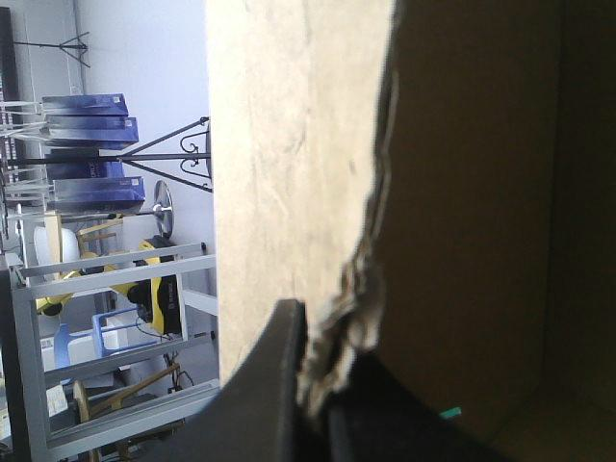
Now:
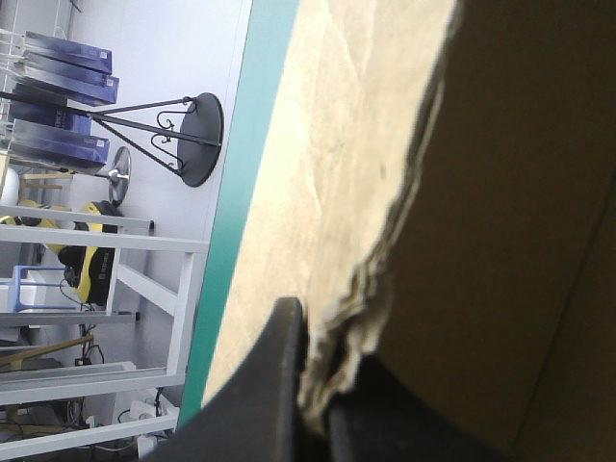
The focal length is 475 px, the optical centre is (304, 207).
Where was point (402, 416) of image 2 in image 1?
on the gripper
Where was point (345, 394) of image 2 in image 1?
on the gripper
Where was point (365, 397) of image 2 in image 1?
on the gripper
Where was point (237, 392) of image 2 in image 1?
on the gripper
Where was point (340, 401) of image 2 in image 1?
on the gripper
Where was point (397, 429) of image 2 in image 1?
on the gripper
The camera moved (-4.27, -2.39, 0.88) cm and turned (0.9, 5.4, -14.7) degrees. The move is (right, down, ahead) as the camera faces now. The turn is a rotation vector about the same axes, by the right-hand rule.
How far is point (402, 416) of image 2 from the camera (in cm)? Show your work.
In image 1: it moves with the camera, so can't triangulate
Estimated depth ≈ 6.8 cm
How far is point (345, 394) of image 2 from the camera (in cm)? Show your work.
In image 1: it moves with the camera, so can't triangulate
Estimated depth ≈ 7.5 cm
